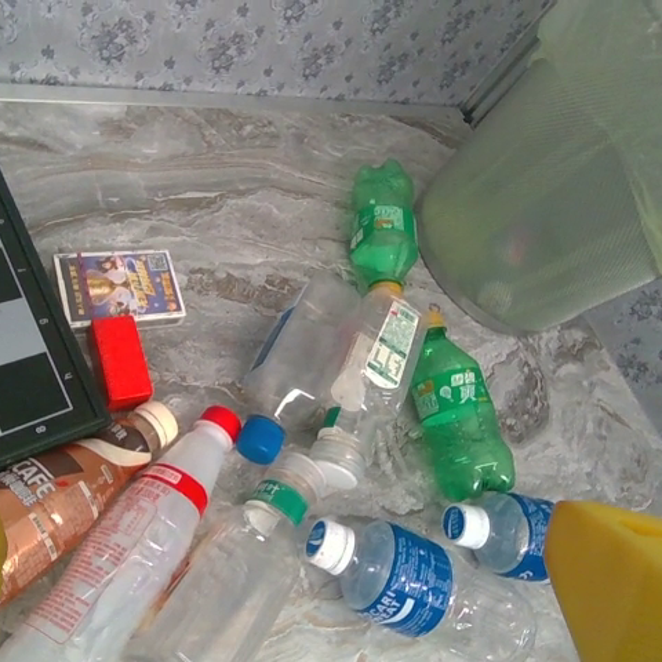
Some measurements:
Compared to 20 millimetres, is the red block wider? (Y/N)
Y.
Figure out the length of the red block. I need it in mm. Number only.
63
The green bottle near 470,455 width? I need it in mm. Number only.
58
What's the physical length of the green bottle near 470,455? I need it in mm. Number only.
139
